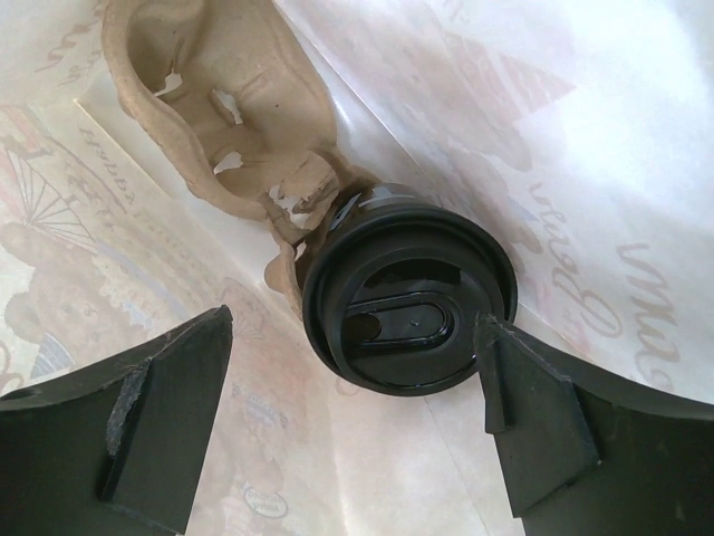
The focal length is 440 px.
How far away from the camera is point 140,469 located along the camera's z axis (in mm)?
88

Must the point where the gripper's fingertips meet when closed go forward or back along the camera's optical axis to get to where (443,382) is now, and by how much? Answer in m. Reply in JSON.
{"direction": "forward", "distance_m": 0.043}

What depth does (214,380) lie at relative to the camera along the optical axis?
0.133 meters

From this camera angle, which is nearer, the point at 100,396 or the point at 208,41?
the point at 100,396

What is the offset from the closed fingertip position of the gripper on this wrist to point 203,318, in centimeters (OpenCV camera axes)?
(-4.3, -0.3, -2.0)

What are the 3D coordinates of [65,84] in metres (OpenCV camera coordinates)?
(-0.155, -0.096, 0.228)

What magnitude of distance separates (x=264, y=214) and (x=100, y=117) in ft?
0.374

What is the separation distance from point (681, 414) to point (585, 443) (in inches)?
0.85

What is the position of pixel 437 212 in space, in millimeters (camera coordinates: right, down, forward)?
(32, -22, 175)

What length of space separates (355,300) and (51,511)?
4.79 inches

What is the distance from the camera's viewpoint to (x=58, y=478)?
0.213 feet

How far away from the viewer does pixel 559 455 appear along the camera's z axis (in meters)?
0.085

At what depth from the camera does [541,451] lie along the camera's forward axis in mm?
93

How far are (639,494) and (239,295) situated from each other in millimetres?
257

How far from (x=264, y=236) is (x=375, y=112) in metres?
0.101

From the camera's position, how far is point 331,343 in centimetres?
17.8

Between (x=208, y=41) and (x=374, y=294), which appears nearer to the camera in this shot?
(x=374, y=294)

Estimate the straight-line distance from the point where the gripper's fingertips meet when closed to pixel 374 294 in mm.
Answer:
30

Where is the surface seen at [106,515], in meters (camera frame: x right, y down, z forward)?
(-0.046, 0.045, 0.079)

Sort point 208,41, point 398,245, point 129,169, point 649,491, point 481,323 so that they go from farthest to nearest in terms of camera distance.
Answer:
point 129,169 → point 208,41 → point 398,245 → point 481,323 → point 649,491

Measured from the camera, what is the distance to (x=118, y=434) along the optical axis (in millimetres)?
80

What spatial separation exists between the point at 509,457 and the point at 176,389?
0.281 ft

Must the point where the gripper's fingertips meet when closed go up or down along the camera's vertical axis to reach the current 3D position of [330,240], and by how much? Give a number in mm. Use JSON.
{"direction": "up", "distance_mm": 29}

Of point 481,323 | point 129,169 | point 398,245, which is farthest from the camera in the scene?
point 129,169

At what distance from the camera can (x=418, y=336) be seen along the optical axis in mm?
187

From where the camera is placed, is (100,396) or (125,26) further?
(125,26)

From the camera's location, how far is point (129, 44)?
0.601ft
